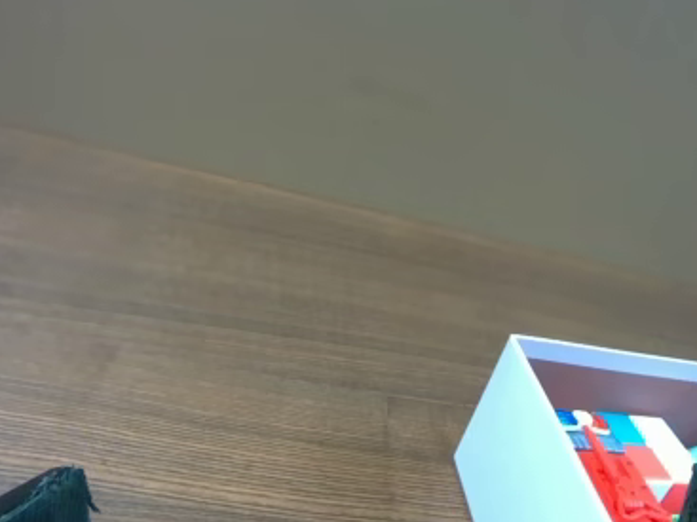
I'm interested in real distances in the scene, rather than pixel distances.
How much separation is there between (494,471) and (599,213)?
1.382 ft

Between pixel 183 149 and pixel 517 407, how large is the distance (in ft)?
1.419

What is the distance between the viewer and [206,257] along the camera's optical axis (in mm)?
477

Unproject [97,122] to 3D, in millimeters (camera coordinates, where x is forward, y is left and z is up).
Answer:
(592, 232, 129)

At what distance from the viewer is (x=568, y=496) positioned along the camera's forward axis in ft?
0.769

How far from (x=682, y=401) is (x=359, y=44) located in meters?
0.395

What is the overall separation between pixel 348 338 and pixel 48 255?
0.211 metres

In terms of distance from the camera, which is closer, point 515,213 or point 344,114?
point 344,114

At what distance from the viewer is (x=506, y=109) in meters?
0.586

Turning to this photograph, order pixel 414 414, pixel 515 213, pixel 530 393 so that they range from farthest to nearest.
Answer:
1. pixel 515 213
2. pixel 414 414
3. pixel 530 393

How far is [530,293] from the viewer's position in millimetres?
560

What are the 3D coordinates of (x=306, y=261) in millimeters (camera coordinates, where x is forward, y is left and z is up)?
(511, 33, 0)

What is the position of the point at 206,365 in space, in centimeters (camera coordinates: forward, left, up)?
(37.1, 8.4, -6.2)

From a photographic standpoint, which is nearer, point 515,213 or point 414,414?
point 414,414

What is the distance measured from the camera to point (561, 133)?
598mm

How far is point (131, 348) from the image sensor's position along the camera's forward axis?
1.213 feet

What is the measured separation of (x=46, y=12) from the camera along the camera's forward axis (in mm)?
546

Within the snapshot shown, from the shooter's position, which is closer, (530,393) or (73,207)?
(530,393)

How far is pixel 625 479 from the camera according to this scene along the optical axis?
0.871 feet

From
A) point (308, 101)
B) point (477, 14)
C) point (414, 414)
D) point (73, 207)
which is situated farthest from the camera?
point (308, 101)

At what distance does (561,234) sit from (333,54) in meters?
0.301

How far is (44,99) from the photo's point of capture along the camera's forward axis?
22.89 inches

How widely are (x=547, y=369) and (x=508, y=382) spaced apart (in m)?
0.032
